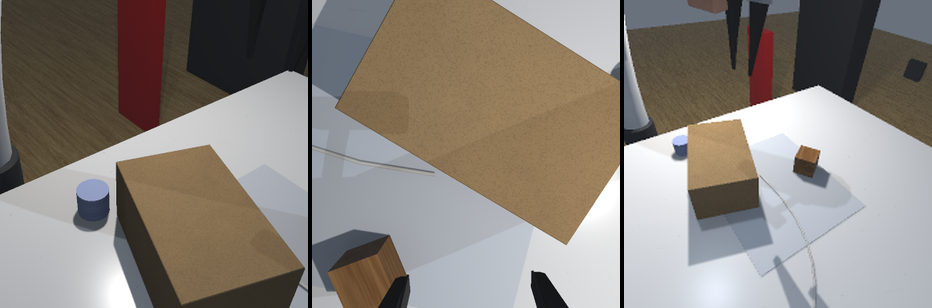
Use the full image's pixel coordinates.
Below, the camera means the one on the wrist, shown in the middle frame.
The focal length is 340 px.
Which has the larger depth value, the box seen at column 497, row 108 or the surface at column 396, row 271?
Answer: The surface at column 396, row 271.
Find the depth of the surface at column 612, row 80. Report lengths in centimeters.
Answer: 24.6 centimetres.
camera to the block seen at column 366, row 273 distance pls
Report lengths in centimeters.
Answer: 30.8 centimetres.
depth of the surface at column 472, row 266
Report lengths in centimeters.
Answer: 35.8 centimetres.
